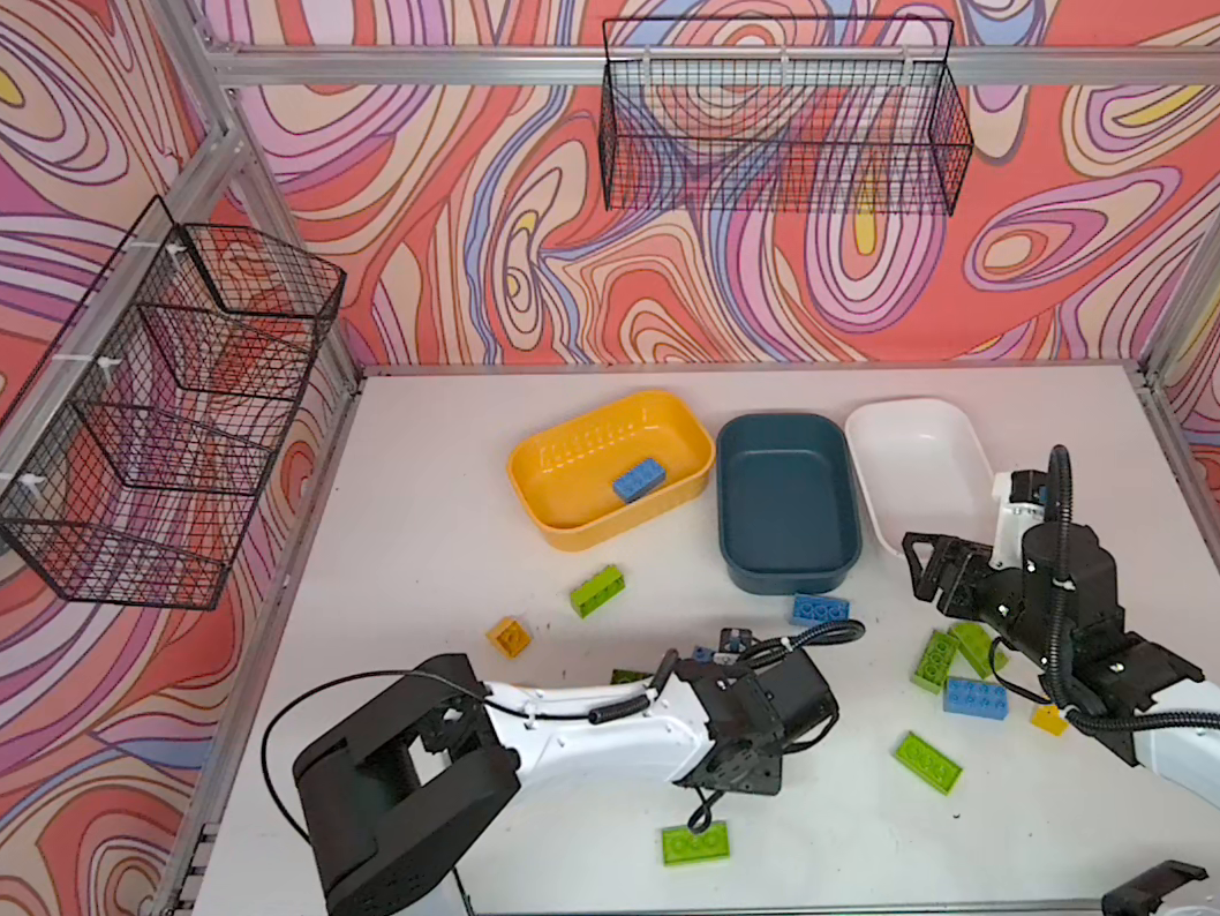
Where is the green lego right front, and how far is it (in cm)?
(938, 768), 86.3 cm
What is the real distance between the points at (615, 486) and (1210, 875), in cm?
72.9
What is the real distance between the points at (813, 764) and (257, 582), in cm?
70.4
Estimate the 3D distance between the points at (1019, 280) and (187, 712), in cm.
114.4
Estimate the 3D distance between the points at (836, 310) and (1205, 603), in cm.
60.2
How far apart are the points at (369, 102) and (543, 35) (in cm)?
22.2
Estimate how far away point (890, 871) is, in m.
0.814
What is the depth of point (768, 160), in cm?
104.9
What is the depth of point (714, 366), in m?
1.279
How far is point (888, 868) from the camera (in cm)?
81.5
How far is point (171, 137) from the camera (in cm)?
88.8
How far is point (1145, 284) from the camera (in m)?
1.198
